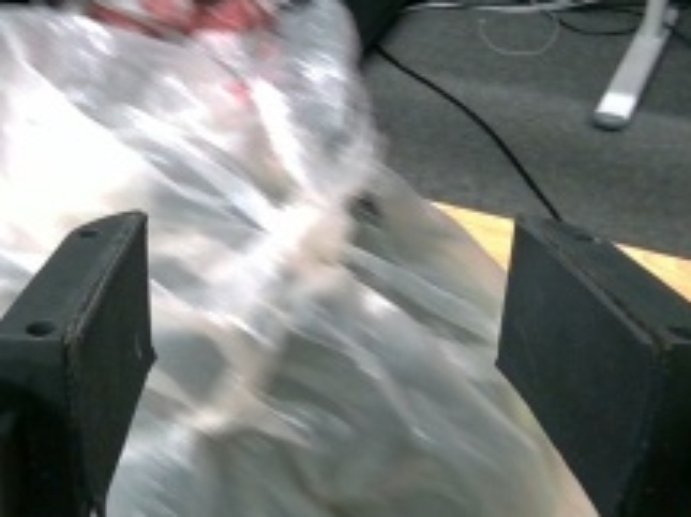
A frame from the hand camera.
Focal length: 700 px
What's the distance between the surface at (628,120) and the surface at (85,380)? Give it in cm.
161.7
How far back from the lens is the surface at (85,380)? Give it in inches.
2.8
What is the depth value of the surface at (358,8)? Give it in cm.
165.6
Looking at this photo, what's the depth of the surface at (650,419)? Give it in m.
0.075
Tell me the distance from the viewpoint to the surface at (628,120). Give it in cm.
153.3
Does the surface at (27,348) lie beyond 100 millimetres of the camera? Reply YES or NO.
NO.
